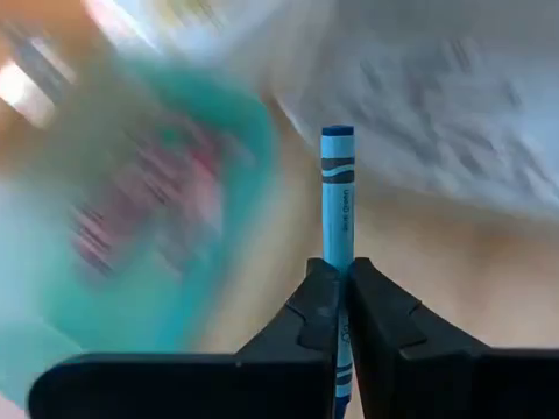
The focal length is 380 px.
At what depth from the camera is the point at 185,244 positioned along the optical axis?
0.827 ft

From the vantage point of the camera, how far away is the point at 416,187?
0.235 meters

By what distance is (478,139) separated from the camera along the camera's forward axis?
235 millimetres

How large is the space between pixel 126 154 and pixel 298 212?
0.429 ft

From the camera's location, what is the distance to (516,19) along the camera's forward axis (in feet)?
0.755

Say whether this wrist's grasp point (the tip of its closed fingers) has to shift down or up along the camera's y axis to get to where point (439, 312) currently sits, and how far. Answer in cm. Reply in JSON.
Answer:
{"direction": "down", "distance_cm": 4.1}

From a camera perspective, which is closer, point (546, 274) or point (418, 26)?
point (546, 274)

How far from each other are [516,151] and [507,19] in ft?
0.286

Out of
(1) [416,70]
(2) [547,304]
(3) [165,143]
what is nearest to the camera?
(2) [547,304]

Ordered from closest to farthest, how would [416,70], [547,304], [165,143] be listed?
[547,304] → [416,70] → [165,143]

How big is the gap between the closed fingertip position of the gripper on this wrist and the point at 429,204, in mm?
146

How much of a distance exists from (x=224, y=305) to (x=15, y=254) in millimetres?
152

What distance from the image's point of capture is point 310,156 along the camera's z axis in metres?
0.254

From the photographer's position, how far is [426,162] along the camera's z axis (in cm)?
23.8

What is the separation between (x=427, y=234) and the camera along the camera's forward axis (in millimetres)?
227

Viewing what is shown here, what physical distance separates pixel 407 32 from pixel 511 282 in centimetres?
18.0

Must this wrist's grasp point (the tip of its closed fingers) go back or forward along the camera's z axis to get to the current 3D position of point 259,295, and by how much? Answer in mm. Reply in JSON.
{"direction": "forward", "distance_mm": 128}

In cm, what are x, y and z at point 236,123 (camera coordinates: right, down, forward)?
(-3.0, -6.0, 27.0)

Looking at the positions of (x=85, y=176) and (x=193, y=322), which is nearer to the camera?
(x=193, y=322)

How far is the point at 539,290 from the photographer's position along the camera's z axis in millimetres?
207

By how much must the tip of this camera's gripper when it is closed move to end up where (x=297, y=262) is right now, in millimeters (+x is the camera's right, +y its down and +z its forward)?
(-6, 13, 129)

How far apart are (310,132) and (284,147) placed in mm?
20

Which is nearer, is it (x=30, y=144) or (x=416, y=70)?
(x=416, y=70)

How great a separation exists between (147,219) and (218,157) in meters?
0.064

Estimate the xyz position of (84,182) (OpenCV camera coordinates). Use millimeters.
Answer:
(-137, -19, 275)

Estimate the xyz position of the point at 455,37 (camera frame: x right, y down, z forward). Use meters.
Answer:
(0.120, -0.117, 0.248)

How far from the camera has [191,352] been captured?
23.4cm
